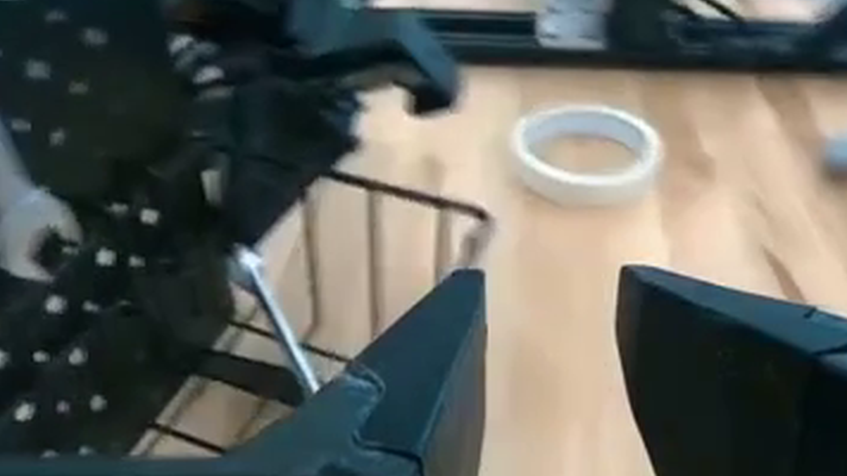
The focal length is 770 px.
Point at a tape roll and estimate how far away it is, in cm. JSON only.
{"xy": [574, 122], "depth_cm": 56.0}
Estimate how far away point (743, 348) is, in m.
0.073
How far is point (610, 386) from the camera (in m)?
0.376
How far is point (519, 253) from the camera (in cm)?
45.6
